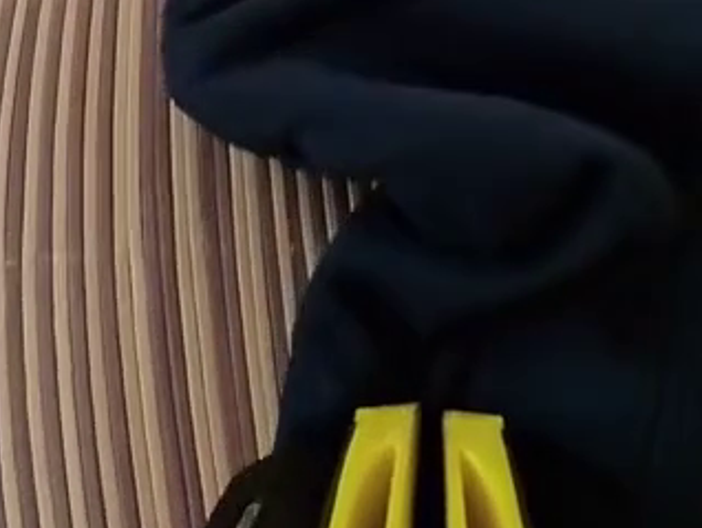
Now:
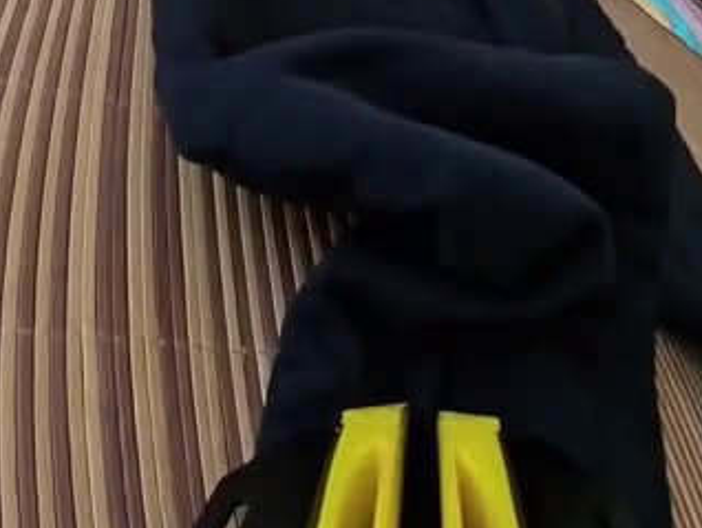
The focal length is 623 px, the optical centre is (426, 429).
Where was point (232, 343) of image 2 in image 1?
[276, 247]
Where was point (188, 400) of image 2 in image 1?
[231, 312]
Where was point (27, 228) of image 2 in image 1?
[71, 152]
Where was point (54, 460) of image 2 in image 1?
[106, 381]
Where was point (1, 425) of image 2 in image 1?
[58, 352]
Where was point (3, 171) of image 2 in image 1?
[43, 94]
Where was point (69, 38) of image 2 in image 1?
out of view
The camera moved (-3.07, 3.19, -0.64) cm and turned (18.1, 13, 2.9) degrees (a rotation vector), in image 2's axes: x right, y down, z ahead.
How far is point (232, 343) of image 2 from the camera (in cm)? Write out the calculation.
In image 1: (276, 247)
Lens distortion: small
With the camera's turn undone = (276, 247) rotated by (-18.1, -13, -2.9) degrees = (119, 455)
Disparity in x = 119 - 232 = -113 px
Pixels from centre = 119 - 426 = -307 px
Depth = (focal length × move right - pixels from centre × move ahead) / disparity = (623 × (-3.07) - (-307) × (-0.64)) / (-113) = (-1912.61 - 196.48) / (-113) = -2109.09 / (-113) = 18.7 cm
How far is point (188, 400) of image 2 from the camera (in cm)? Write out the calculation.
In image 1: (231, 312)
Lens distortion: too large to triangulate
Depth ≈ 17.0 cm
